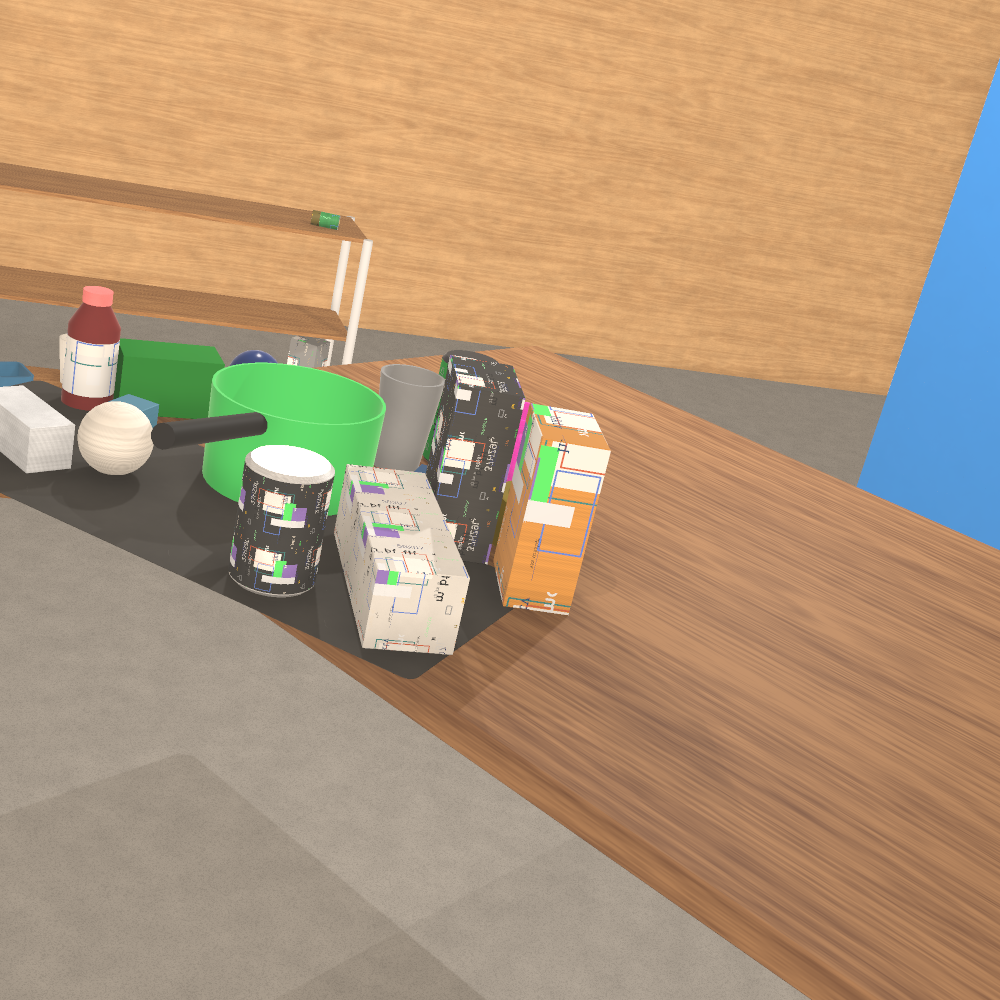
- Could you figure out which of point (29, 183) and the cup at (406, 414) is farther away?
1) point (29, 183) 2) the cup at (406, 414)
- 1
- Could you figure out which of the bottle at (91, 351) and point (894, 836) is farther away?
1) point (894, 836) 2) the bottle at (91, 351)
- 2
- Could you figure out which of the block at (34, 432) and point (588, 111) is farther away?
1) point (588, 111) 2) the block at (34, 432)
- 1
- Could you figure out which of point (461, 576) and the ball at (115, 438) is farther away?
1) point (461, 576) 2) the ball at (115, 438)
- 2
- How far away does point (556, 591) sit from the point where this was shot?
1) 1.8 metres 2) 2.9 metres 3) 4.4 metres 4) 1.2 metres
- 4
- How far from the camera would you say point (251, 448) is?
1) 5.1 metres 2) 0.6 metres 3) 2.5 metres 4) 1.3 metres
- 4
- Quick one: depth of point (71, 446)?
1) 2.0 metres 2) 1.3 metres
- 2
